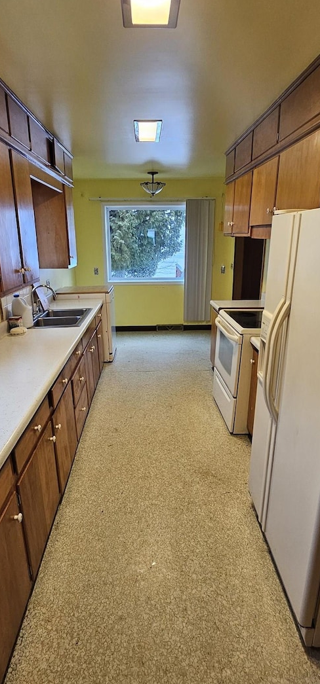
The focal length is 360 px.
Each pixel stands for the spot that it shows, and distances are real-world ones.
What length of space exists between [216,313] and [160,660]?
3.06m

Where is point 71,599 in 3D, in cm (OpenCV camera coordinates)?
(-40, 117, 159)

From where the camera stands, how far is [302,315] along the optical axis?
1.43 meters

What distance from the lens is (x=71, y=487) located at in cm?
233

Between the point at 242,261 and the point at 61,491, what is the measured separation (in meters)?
3.44

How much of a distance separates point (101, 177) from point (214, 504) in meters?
4.78

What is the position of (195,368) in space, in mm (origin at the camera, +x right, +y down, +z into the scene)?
(427, 336, 4380)

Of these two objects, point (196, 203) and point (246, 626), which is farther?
point (196, 203)

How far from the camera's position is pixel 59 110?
8.11 ft

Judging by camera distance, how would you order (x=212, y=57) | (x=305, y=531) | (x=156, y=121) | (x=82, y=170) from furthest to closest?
1. (x=82, y=170)
2. (x=156, y=121)
3. (x=212, y=57)
4. (x=305, y=531)

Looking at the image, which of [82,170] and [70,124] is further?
[82,170]

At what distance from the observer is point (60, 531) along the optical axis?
77.9 inches

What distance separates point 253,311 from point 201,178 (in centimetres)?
303

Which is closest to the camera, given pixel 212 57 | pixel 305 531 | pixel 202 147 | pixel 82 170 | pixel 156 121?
pixel 305 531

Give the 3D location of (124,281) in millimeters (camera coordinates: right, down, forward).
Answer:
(-587, -977, 5919)

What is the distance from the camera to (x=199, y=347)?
17.1 ft

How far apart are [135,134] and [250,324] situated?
6.07 feet

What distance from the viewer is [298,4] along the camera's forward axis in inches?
52.8

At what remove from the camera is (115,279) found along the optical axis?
5.95 metres

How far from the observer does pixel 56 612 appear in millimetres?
1533

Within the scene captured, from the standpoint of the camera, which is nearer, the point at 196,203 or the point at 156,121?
the point at 156,121

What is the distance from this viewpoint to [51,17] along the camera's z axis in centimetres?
142

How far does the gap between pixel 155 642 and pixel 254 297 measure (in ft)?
12.6
